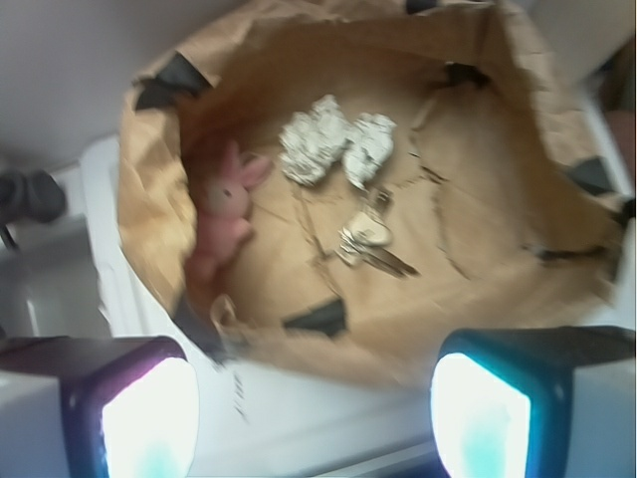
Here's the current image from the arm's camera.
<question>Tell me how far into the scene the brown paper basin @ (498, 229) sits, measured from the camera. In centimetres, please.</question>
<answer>Around 24.8 centimetres.</answer>
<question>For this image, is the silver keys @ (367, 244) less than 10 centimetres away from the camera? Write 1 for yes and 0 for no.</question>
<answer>0</answer>
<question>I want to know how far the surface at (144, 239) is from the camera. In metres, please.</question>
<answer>Around 0.154 metres.</answer>
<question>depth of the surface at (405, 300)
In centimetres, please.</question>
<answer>Around 24.5 centimetres.</answer>
